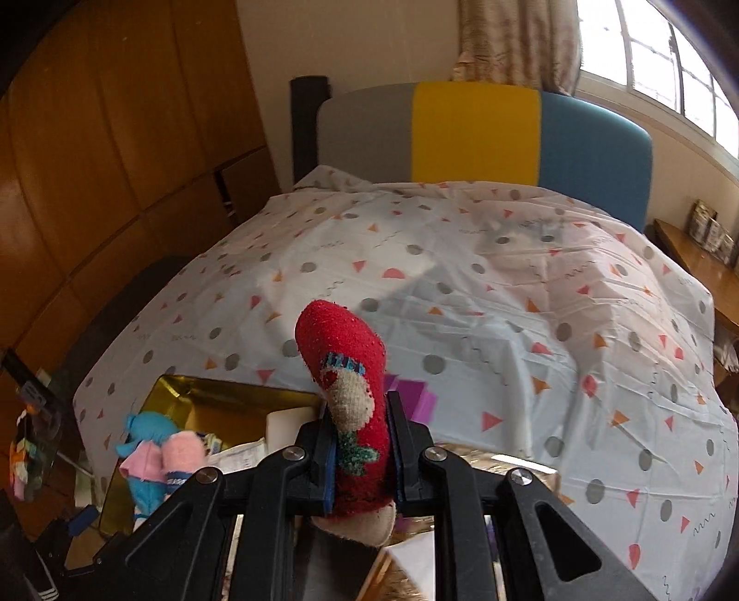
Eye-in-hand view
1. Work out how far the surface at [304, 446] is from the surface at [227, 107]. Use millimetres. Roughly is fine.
1470 mm
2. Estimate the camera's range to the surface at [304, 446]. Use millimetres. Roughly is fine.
84 mm
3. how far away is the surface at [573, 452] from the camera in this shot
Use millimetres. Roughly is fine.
231 mm
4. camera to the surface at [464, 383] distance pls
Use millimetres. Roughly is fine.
332 mm
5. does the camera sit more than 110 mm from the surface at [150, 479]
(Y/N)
Y
